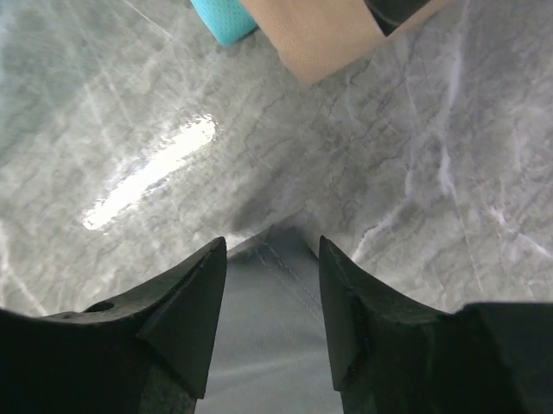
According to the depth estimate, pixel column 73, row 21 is 0.131 m from the camera.
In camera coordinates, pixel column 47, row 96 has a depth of 0.142 m.
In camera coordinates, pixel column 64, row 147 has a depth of 0.149 m.
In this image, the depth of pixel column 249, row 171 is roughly 0.150 m.
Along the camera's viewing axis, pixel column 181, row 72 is 0.136 m out.
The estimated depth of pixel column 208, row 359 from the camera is 0.117 m.
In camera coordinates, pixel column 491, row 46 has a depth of 0.128 m.
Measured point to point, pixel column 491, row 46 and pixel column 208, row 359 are 0.156 m apart.
